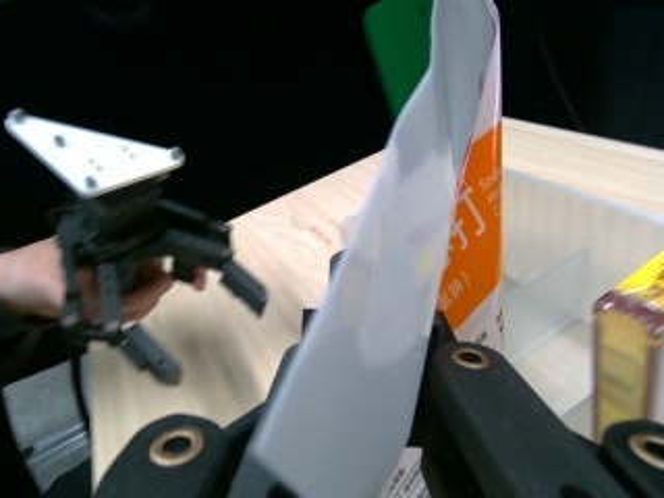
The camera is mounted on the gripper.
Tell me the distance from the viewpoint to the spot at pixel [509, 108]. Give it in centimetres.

140.7 centimetres

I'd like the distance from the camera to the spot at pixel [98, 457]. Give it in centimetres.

32.5 centimetres

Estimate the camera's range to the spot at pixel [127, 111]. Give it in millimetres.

948 millimetres

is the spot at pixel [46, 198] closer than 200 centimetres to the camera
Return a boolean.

true

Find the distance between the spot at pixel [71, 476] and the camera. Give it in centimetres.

38.3 centimetres

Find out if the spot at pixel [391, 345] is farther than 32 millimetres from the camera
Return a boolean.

true

